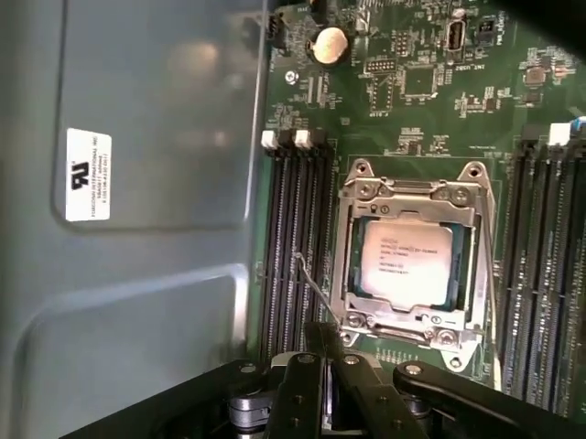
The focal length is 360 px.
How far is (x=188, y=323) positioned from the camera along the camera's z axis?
0.181 metres

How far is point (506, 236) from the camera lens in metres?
0.167

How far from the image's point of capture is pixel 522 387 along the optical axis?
0.166 metres

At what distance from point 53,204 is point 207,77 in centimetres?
9.5

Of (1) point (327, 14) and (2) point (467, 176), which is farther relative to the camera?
(1) point (327, 14)

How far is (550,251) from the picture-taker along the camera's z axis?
0.160 m

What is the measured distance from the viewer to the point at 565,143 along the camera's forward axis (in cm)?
14.6

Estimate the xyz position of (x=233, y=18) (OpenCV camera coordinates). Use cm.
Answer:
(-3.2, -10.7, 18.7)

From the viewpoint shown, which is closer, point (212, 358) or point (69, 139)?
point (69, 139)

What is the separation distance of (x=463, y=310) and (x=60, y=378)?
0.168m

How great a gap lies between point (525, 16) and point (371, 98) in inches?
3.00

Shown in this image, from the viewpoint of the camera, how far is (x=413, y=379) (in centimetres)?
10.4

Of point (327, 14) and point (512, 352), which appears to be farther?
point (327, 14)

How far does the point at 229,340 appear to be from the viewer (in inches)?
8.61

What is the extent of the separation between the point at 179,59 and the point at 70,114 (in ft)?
0.194

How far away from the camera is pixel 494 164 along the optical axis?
0.170 metres

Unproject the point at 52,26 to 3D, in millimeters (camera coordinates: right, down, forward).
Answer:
(-71, -58, 105)

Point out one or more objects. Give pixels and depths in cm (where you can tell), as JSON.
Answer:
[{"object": "thin wire lever", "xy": [311, 284]}, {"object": "case wall", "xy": [138, 229], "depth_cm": 14.2}, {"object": "cpu", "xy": [405, 260], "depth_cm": 17.9}]
